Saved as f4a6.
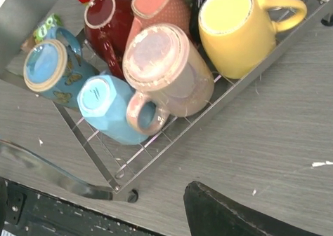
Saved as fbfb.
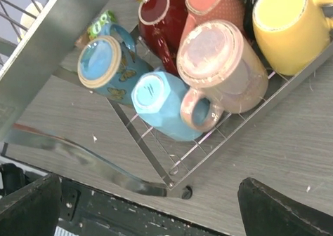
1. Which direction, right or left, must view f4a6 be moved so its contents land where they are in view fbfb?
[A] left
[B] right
[B]
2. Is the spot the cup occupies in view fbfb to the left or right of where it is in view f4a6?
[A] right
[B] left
[A]
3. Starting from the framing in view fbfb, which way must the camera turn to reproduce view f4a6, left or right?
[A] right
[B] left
[A]
